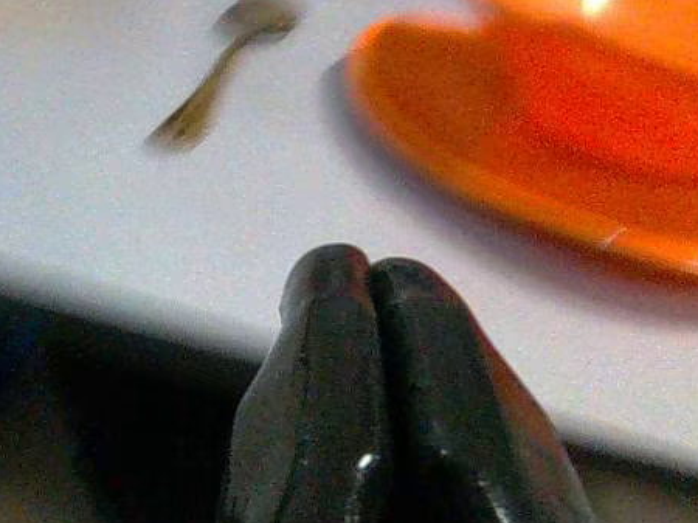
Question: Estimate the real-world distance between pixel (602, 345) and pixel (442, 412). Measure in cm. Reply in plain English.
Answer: Pixel (442, 412) lies at a distance from pixel (602, 345) of about 12.8 cm.

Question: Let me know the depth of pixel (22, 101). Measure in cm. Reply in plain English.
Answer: The z-distance from the camera to pixel (22, 101) is 24.3 cm.

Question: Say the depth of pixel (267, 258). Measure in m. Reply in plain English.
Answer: From the viewpoint of this photo, pixel (267, 258) is 0.185 m away.

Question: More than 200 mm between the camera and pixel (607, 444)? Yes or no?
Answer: No.

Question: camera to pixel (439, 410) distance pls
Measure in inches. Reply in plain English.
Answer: Relative to the camera, pixel (439, 410) sits at a depth of 2.4 in.

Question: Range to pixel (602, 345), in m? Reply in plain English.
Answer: From the viewpoint of this photo, pixel (602, 345) is 0.175 m away.

